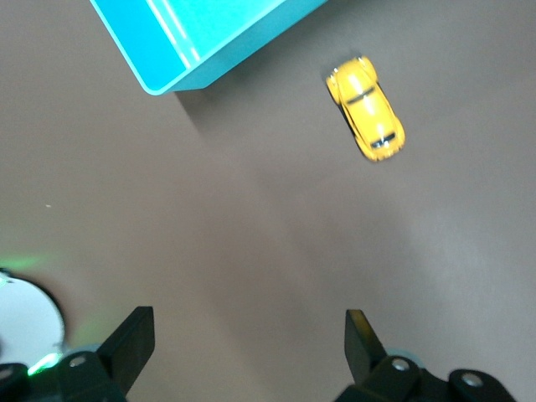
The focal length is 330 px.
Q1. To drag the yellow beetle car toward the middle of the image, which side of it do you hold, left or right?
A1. left

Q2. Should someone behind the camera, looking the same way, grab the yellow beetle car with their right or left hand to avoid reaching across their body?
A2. right

